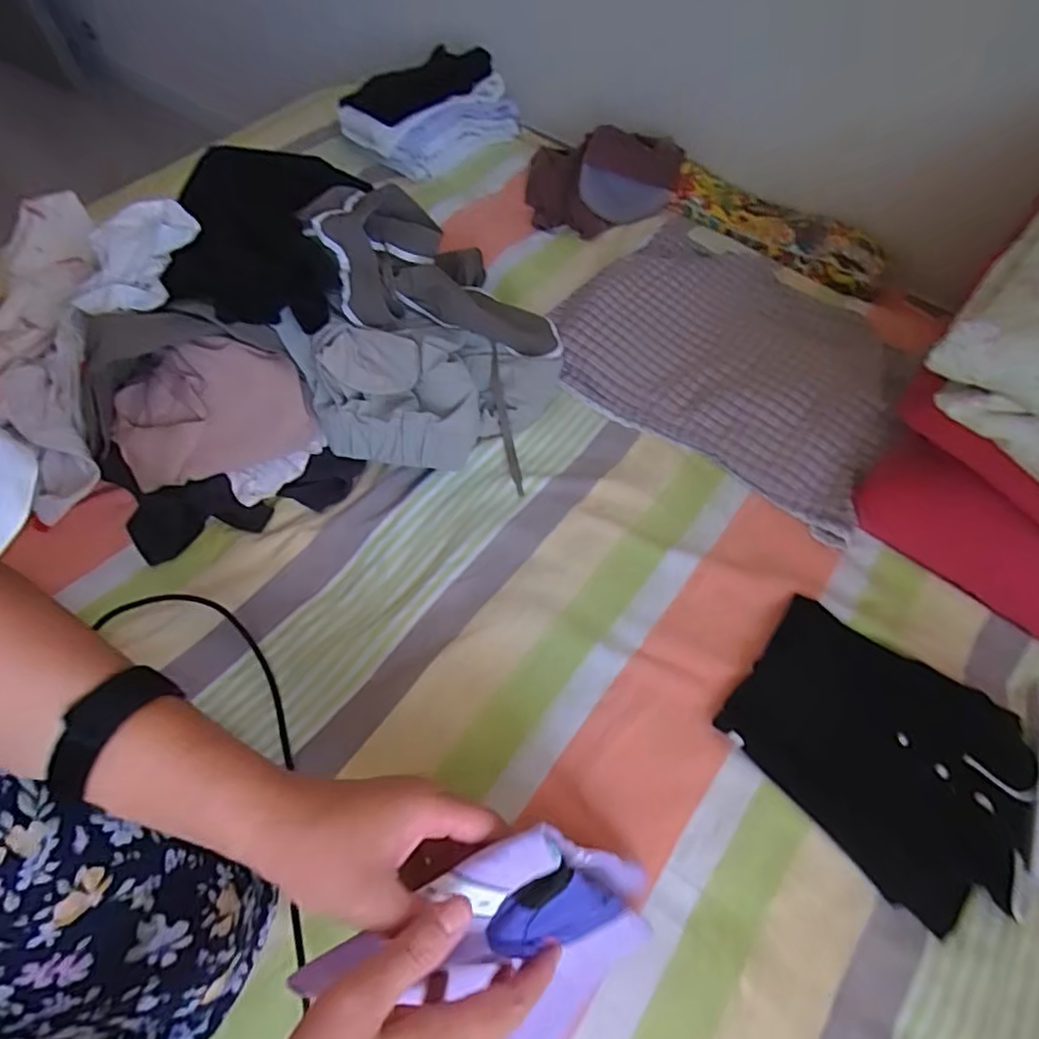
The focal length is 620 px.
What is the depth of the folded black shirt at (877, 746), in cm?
51.2
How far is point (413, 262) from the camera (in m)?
0.659
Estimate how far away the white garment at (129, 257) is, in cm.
59.6
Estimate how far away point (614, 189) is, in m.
0.861
